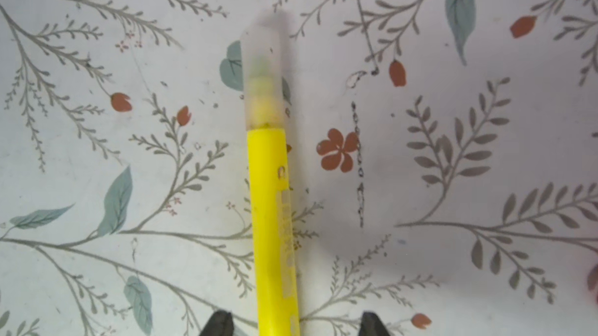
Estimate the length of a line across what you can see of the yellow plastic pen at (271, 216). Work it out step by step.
Physical span ≈ 1.4 cm
Edges: (252, 218), (290, 215)
Apparent span = √((290 - 252)² + (218 - 215)²) = 38 px
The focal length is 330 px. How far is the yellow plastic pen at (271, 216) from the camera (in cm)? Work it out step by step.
Depth = focal length × physical span / apparent span = 330 × 1.4 / 38 = 12.2 cm
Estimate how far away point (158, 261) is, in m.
0.136
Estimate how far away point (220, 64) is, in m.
0.136
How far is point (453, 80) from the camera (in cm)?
12.9
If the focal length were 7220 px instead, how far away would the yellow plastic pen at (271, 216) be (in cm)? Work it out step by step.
Depth = focal length × physical span / apparent span = 7220 × 1.4 / 38 = 266.0 cm
